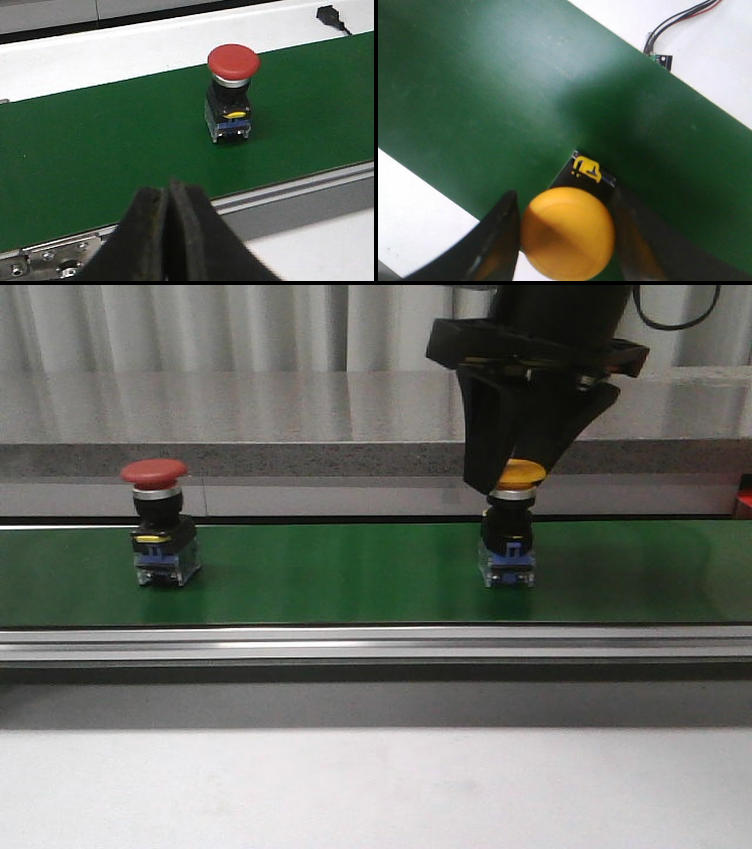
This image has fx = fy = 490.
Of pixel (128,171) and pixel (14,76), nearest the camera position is pixel (128,171).
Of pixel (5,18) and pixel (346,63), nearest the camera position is pixel (346,63).
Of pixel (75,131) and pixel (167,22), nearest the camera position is pixel (75,131).
